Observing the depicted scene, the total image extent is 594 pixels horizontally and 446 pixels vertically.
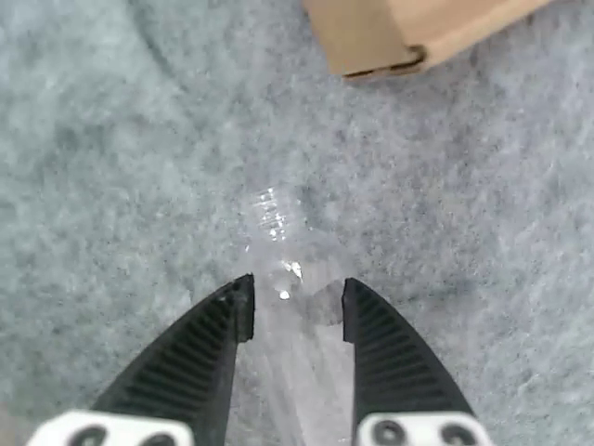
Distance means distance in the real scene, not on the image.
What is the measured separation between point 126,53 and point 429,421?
5.01 inches

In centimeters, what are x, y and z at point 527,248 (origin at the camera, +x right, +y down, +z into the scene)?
(9.6, 1.1, 18.1)

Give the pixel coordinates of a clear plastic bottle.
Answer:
(270, 216)

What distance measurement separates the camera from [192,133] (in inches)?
5.41

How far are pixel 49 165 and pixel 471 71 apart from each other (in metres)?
0.148

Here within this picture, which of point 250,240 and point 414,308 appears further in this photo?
point 414,308

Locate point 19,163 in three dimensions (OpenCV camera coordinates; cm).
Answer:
(-8.7, -1.8, 12.7)

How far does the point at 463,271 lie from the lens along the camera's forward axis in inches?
6.93

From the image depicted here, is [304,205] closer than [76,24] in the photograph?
No

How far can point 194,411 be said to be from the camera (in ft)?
0.272

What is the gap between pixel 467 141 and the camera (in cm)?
16.3

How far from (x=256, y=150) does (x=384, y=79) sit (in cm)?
5.3

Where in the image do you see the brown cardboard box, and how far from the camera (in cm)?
[407,27], 9.3 cm

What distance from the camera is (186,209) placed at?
142mm

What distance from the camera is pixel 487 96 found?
0.161 meters

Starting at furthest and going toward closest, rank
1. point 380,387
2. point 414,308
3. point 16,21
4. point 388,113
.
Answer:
point 414,308 → point 388,113 → point 16,21 → point 380,387

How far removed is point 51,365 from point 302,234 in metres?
0.097

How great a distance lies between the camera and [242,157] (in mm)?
143

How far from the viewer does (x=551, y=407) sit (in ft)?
0.675
